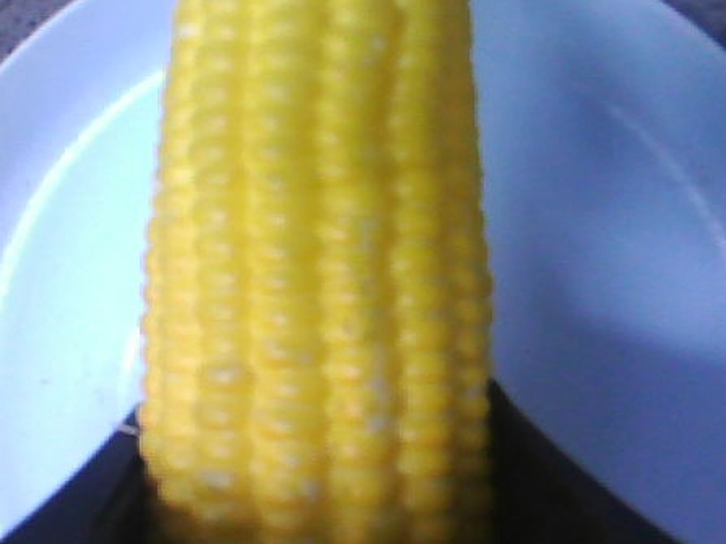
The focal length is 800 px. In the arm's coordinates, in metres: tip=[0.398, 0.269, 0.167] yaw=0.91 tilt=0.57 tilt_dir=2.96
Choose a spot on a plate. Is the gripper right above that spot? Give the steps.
Plate: at (653, 275)
Where the gripper would land: (383, 431)
Gap right in the picture ≈ 0.049 m
Gap up in the picture ≈ 0.028 m
Picture right, in the arm's axes = (cos(yaw), sin(yaw)) = (cos(0.91), sin(0.91)) = (0.614, 0.790)
Picture up, in the arm's axes = (-sin(yaw), cos(yaw)) = (-0.790, 0.614)
Move = gap right × picture right + gap up × picture up = 0.049 × (0.614, 0.790) + 0.028 × (-0.790, 0.614) = (0.008, 0.056) m
Goal = tip + move = (0.398, 0.269) + (0.008, 0.056) = (0.406, 0.325) m
Distance to move = √(0.008² + 0.056²) = 0.057 m
Lined up (within 0.02 m)? 0.057 ≥ 0.02, so no
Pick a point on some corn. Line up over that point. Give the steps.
Corn: at (320, 241)
Where the gripper would land: (383, 431)
Gap right in the picture ≈ 0.009 m (measured parallel to the ground, though from here the point appears left of the landing spot)
Gap up in the picture ≈ 0.028 m
Picture right, in the arm's axes = (cos(yaw), sin(yaw)) = (cos(0.91), sin(0.91)) = (0.614, 0.790)
Picture up, in the arm's axes = (-sin(yaw), cos(yaw)) = (-0.790, 0.614)
Move = gap right × picture right + gap up × picture up = 0.009 × (0.614, 0.790) + 0.028 × (-0.790, 0.614) = (-0.017, 0.024) m
Goal = tip + move = (0.398, 0.269) + (-0.017, 0.024) = (0.381, 0.293) m
Distance to move = √((-0.017)² + 0.024²) = 0.029 m
Lined up before the move (within 0.02 m)? 0.029 ≥ 0.02, so no
